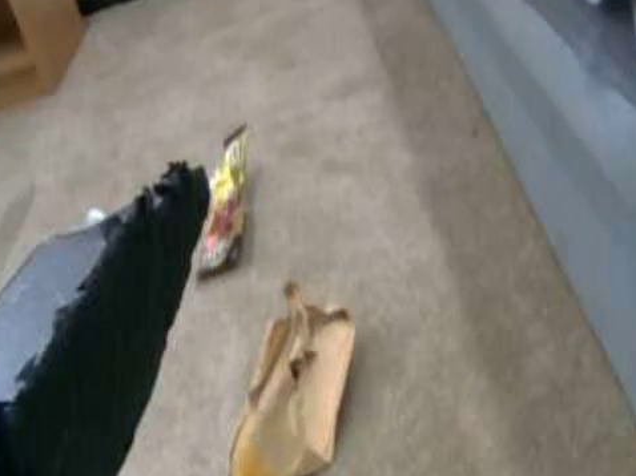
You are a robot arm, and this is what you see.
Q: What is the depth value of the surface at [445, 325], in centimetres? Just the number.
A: 69.5
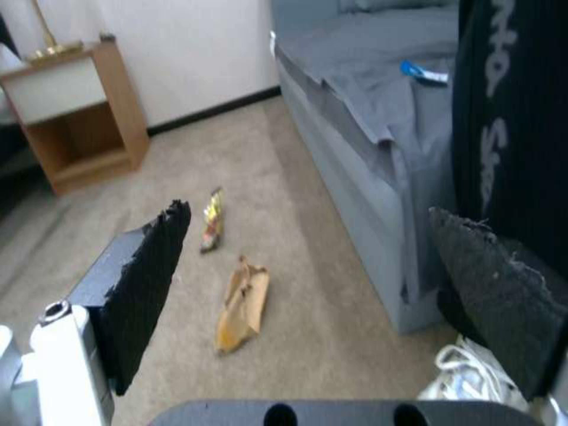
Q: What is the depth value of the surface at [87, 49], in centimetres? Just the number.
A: 125.9
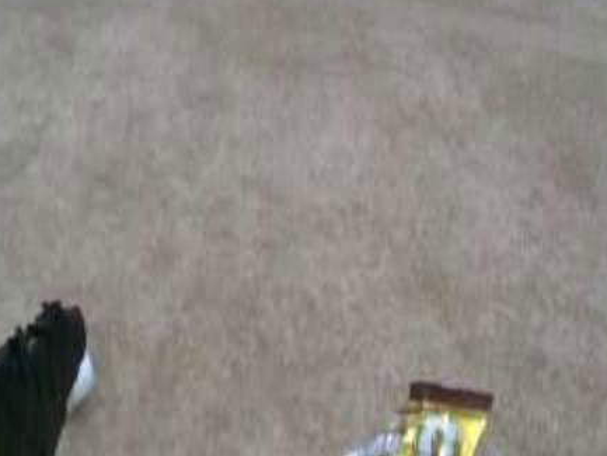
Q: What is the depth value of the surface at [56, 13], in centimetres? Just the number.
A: 79.1
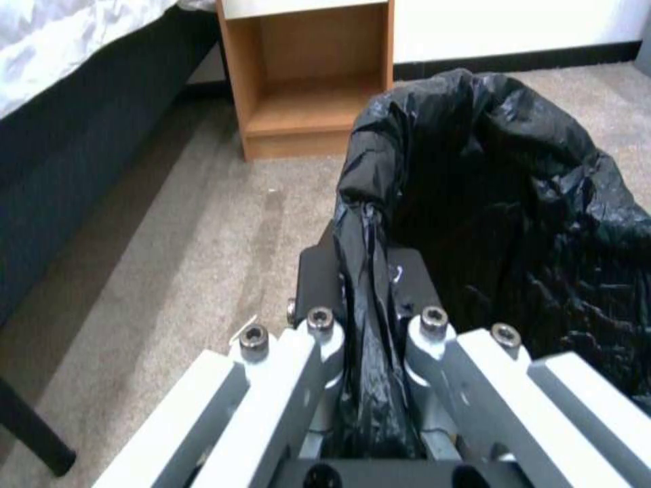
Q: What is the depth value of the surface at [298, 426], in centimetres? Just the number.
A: 7.8
